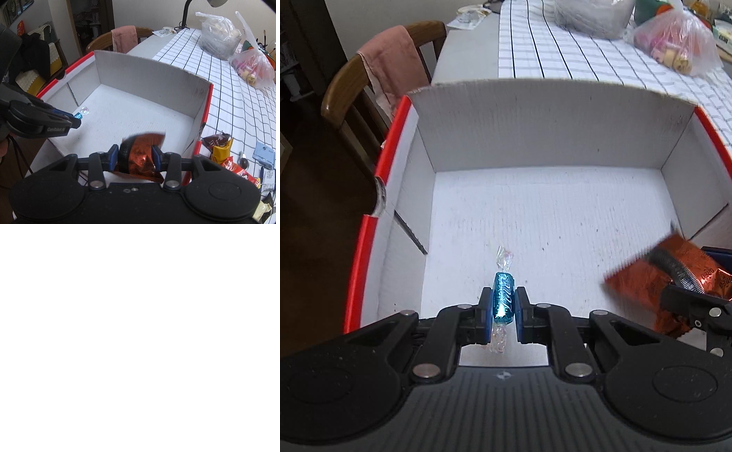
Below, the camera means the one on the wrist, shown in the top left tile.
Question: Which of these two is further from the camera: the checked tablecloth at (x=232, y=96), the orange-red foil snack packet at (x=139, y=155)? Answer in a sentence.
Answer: My answer is the checked tablecloth.

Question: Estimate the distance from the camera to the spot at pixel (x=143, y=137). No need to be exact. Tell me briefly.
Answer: Close to 143 millimeters.

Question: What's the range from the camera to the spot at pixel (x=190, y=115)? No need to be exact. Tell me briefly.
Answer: 276 millimeters, roughly.

